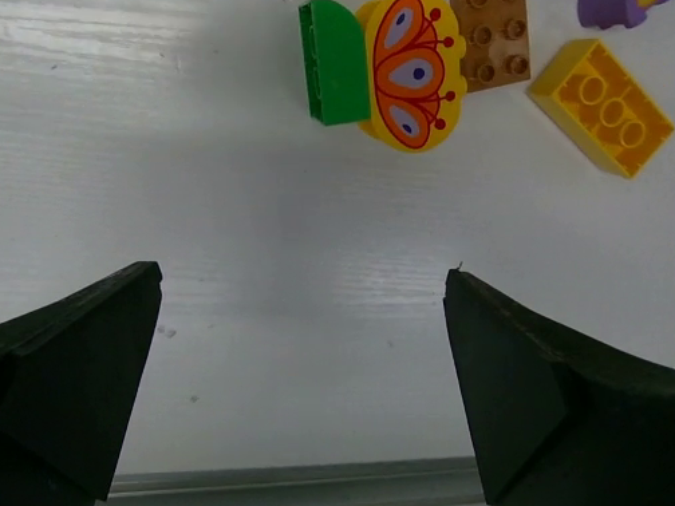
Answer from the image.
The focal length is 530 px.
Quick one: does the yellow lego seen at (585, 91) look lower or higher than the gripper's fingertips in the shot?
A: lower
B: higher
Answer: B
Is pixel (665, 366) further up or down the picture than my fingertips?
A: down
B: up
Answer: A
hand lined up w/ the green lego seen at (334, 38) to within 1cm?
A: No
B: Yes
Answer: A
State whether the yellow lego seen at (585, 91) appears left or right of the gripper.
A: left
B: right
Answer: B
